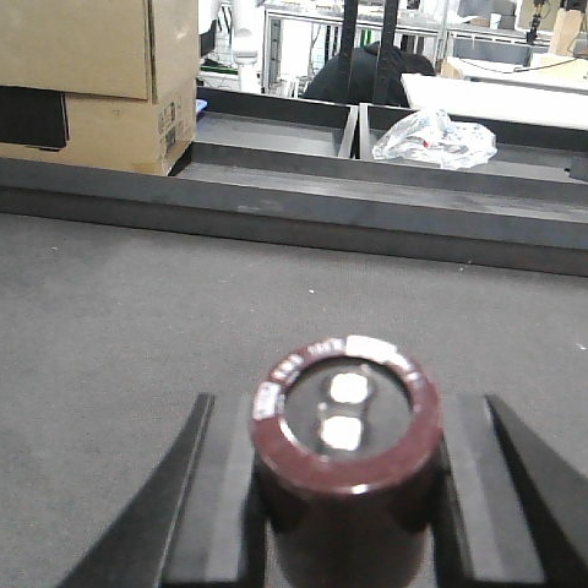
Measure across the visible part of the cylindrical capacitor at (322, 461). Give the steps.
Actual size: about 2.7 cm
Endpoints: (256, 461), (436, 461)
Apparent size = 436 - 256 = 180 px
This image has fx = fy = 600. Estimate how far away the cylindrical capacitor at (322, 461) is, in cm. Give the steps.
Depth = focal length * actual size / apparent size = 600 * 2.7 / 180 = 9.0 cm
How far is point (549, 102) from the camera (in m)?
2.048
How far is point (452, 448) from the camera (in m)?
0.096
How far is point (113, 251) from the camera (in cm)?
72.3
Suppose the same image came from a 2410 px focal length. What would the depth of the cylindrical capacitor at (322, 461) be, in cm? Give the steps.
Depth = focal length * actual size / apparent size = 2410 * 2.7 / 180 = 36.1 cm
